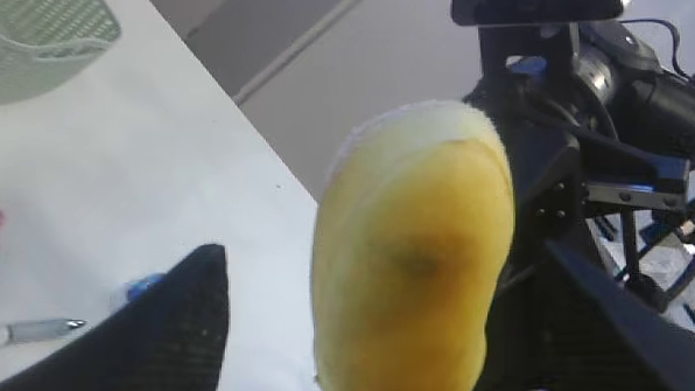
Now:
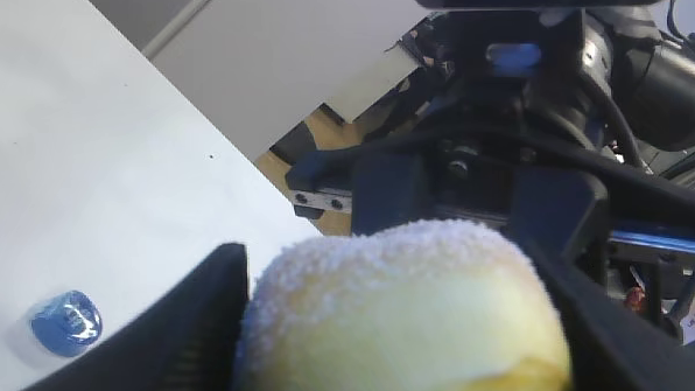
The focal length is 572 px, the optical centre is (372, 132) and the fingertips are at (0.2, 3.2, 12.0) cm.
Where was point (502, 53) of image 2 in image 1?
[518, 62]
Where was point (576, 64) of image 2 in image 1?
[569, 68]
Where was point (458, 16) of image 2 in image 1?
[486, 35]
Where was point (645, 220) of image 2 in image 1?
[613, 174]
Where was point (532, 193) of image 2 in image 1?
[531, 145]
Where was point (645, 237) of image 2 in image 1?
[611, 184]
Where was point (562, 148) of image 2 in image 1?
[557, 120]
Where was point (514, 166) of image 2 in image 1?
[516, 129]
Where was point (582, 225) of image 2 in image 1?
[556, 159]
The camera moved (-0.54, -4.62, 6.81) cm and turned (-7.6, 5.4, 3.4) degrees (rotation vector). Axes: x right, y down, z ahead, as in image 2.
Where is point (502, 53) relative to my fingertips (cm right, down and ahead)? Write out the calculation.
Same point in image 1: (518, 62)
Lens distortion: small
With the camera's turn undone = (518, 62) rotated by (7.6, -5.4, -3.4) degrees = (458, -22)
Shift in y = -22 - 53 = -75 px
Pixels from centre = -22 - 132 = -154 px
Depth = (focal length * move down - pixels from centre * move ahead) / shift = (572 * (-4.62) - (-154) * 6.81) / (-75) = (-2642.64 - (-1048.74)) / (-75) = -1593.9 / (-75) = 21.3 cm
Right of the camera = (x - centre x) * depth / focal length = (502 - 372) * 21.3 / 572 = 4.8 cm
Down from the camera = (y - centre y) * depth / focal length = (53 - 132) * 21.3 / 572 = -2.9 cm
From the fingertips = (right, down, depth) - fingertips = (4.8, -2.9, 21.3) - (0.2, 3.2, 12.0) = (4.6, -6.1, 9.3) cm
Would the fingertips close on that exact spot? no
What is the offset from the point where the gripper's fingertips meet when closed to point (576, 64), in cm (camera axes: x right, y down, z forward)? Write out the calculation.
Same point in image 1: (569, 68)
Lens distortion: small
With the camera's turn undone = (569, 68) rotated by (7.6, -5.4, -3.4) degrees = (508, -18)
Shift in y = -18 - 64 = -82 px
Pixels from centre = -18 - 132 = -150 px
Depth = (focal length * move down - pixels from centre * move ahead) / shift = (572 * (-4.62) - (-150) * 6.81) / (-82) = (-2642.64 - (-1021.5)) / (-82) = -1621.14 / (-82) = 19.8 cm
Right of the camera = (x - centre x) * depth / focal length = (576 - 372) * 19.8 / 572 = 7.1 cm
Down from the camera = (y - centre y) * depth / focal length = (64 - 132) * 19.8 / 572 = -2.4 cm
From the fingertips = (right, down, depth) - fingertips = (7.1, -2.4, 19.8) - (0.2, 3.2, 12.0) = (6.9, -5.6, 7.8) cm
Would the fingertips close on that exact spot? no
